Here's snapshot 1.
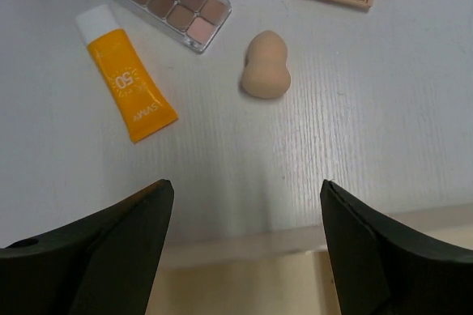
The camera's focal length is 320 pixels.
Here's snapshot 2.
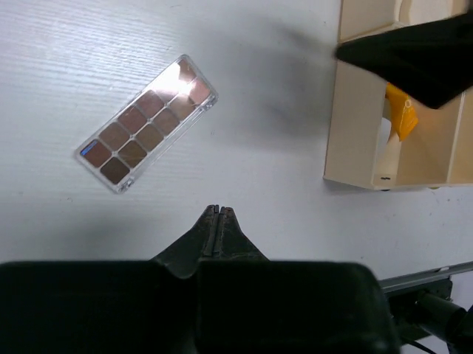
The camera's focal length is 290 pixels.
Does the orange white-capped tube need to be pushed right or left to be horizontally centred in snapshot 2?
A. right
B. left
B
